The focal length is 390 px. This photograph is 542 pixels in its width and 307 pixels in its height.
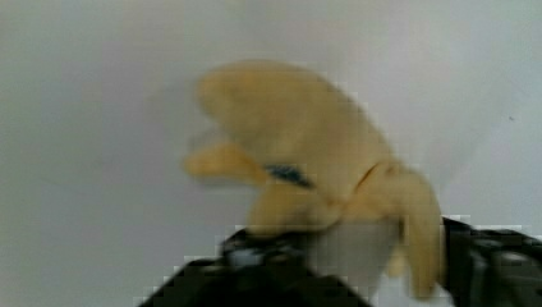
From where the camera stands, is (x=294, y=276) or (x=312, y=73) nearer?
(x=294, y=276)

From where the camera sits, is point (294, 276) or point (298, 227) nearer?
point (294, 276)

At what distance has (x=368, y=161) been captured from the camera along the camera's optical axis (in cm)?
15.1

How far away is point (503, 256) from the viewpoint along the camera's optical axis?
117 millimetres

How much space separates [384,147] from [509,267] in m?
0.063

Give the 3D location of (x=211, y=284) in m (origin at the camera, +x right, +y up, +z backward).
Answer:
(-0.016, -0.033, -0.097)

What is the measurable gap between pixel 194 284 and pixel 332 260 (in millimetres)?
63

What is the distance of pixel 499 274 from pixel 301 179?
69mm

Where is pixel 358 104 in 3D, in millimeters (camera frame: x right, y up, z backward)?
(33, 18, -162)

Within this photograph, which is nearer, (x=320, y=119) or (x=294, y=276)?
(x=294, y=276)

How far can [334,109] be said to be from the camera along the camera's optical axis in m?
0.154

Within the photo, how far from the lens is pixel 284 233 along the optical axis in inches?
5.21

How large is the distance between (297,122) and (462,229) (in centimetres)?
6.9

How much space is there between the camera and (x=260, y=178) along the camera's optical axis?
15.7 centimetres

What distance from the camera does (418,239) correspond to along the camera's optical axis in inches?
5.69

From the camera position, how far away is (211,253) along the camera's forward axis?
0.536ft

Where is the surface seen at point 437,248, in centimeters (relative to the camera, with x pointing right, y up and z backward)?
(5.9, -3.7, -14.5)

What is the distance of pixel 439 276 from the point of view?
0.147 metres

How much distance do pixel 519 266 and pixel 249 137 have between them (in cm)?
9.5

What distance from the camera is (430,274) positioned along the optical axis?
146 mm

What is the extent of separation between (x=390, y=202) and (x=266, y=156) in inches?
1.93
